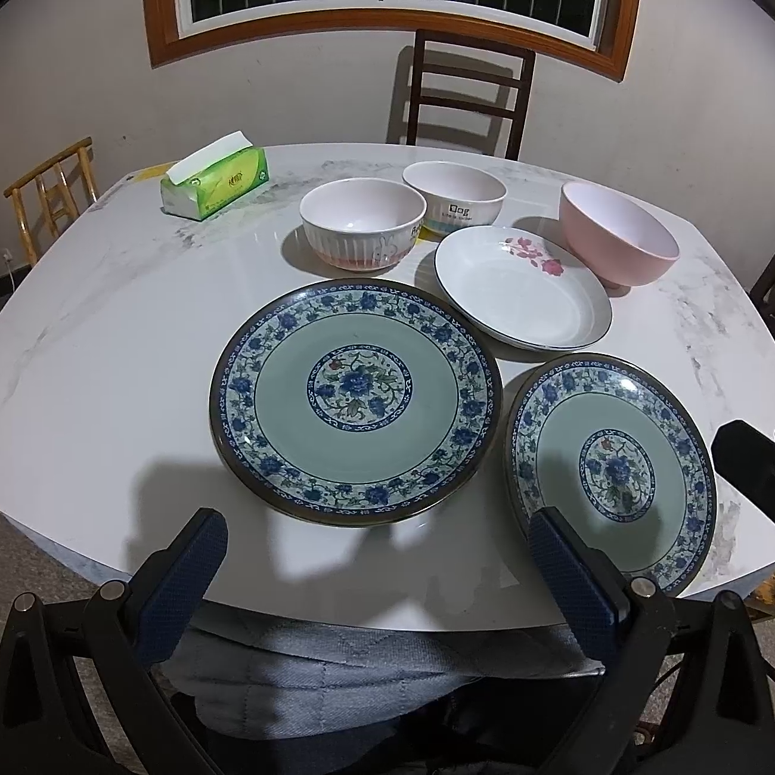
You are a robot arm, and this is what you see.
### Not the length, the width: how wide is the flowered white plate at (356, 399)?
19.3 centimeters

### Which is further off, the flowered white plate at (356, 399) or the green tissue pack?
the green tissue pack

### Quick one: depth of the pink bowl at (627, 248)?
26.4 centimeters

